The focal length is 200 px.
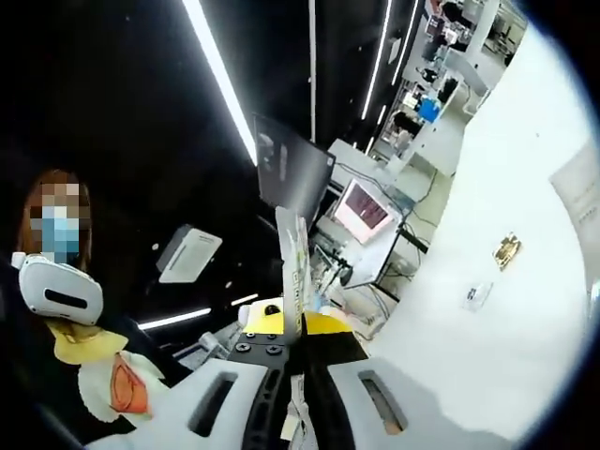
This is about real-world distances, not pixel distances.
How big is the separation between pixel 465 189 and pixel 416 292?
0.392 m

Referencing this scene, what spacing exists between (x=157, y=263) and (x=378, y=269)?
2879mm

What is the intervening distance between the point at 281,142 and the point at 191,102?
5.489 feet

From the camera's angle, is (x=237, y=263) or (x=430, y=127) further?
(x=237, y=263)

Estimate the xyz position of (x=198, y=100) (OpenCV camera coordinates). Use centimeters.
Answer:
(-104.2, -132.3, 160.4)

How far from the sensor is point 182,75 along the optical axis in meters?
1.246

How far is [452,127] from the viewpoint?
1639 millimetres

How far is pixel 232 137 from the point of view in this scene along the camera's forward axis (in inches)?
92.28

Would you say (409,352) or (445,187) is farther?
(445,187)

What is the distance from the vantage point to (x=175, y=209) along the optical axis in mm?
2276

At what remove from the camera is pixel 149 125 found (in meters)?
1.334

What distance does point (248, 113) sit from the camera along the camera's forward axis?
2309 mm

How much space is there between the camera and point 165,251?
7.701 feet

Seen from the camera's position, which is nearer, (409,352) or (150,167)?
(409,352)

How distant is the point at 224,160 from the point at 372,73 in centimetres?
423.7

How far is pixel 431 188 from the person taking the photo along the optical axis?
10.004 feet

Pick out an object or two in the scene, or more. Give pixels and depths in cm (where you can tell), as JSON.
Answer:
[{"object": "small gold packet", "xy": [507, 249]}, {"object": "table", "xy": [525, 169]}, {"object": "white headset", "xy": [58, 287]}, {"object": "monitor", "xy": [360, 210], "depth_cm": 80.5}, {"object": "thin pale flat pack", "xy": [294, 267]}, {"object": "small white sachet", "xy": [476, 295]}]

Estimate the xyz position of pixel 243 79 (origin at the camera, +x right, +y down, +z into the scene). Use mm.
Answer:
(-636, -1740, 1823)
